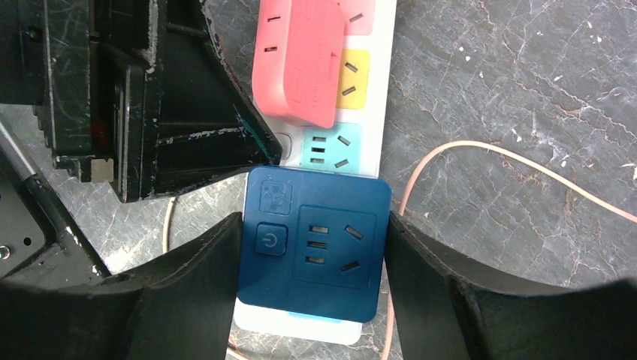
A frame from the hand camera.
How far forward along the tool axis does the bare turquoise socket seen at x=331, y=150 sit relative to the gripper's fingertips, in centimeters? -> Looks like 5.0 cm.
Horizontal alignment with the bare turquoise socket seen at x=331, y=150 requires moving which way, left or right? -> Looks like right.
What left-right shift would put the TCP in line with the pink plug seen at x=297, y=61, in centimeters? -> Close to 0.7 cm to the left.
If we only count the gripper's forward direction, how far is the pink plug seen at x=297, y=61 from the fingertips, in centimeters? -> Estimated 4.7 cm.
